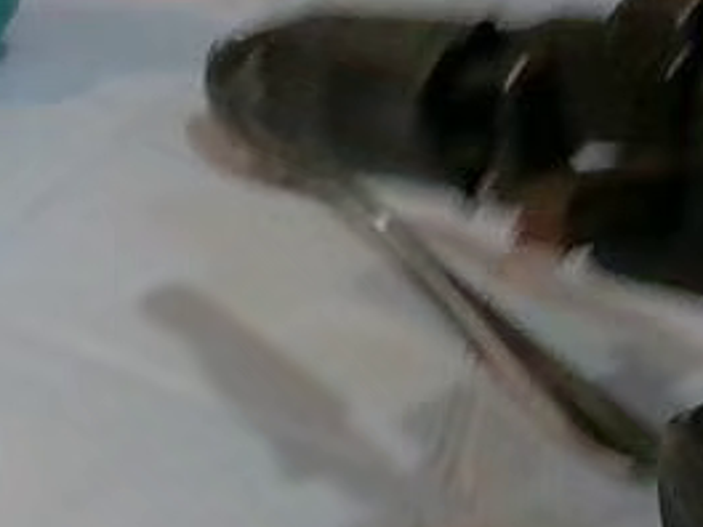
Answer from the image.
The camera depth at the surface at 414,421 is 7.9in.
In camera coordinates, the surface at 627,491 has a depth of 7.5in.
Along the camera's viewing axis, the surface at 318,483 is 7.1in out.
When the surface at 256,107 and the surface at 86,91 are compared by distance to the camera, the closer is the surface at 256,107.
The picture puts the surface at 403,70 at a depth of 9.5in.
